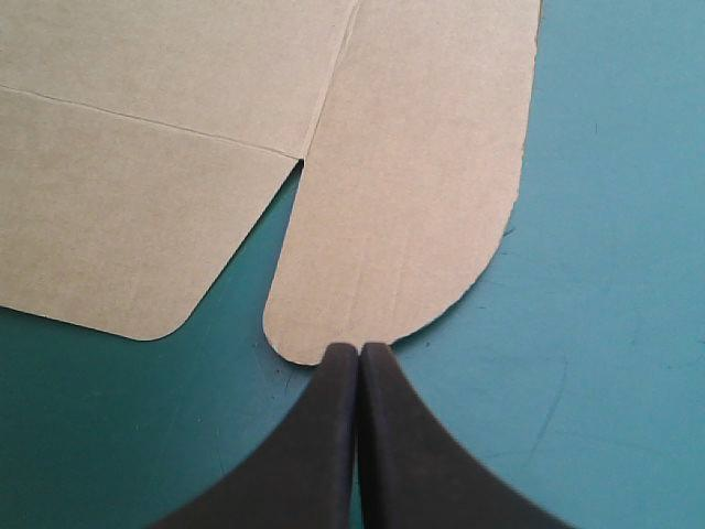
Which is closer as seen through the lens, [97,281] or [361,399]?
[361,399]

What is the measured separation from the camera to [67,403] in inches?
8.32

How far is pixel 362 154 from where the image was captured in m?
0.252

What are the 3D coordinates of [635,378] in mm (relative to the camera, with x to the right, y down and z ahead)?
(112, 55, 217)

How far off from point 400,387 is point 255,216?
15.6 centimetres

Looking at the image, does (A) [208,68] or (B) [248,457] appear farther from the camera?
(A) [208,68]

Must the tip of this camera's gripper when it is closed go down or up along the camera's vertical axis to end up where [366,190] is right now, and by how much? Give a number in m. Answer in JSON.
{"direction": "up", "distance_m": 0.054}

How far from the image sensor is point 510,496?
0.218 feet

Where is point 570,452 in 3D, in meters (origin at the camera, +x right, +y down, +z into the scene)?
(0.082, 0.080, 0.206)

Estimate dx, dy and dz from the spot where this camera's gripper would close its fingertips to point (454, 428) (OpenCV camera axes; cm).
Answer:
(3.8, 4.0, 8.7)

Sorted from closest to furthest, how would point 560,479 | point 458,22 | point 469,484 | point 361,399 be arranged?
point 469,484 → point 361,399 → point 560,479 → point 458,22

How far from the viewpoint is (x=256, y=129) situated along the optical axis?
0.841 feet

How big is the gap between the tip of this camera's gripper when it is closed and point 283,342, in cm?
10.2

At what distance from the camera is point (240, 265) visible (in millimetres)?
233

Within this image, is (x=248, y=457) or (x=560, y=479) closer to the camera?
(x=248, y=457)

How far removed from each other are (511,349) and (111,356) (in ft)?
0.525

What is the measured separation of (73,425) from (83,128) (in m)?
0.132

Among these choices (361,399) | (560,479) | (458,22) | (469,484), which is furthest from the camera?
(458,22)

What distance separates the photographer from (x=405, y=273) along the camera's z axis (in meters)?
0.230

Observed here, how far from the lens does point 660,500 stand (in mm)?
200

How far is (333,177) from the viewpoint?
24.7 centimetres

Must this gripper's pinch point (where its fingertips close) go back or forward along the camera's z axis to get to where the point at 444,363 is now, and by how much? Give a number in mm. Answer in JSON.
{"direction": "forward", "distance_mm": 96}

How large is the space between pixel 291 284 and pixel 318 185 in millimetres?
48

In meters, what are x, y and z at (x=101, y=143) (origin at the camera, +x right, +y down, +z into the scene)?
(-0.115, -0.044, 0.252)

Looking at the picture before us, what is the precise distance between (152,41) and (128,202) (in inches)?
3.53

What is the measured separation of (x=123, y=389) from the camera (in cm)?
21.4

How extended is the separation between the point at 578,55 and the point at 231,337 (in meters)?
0.221
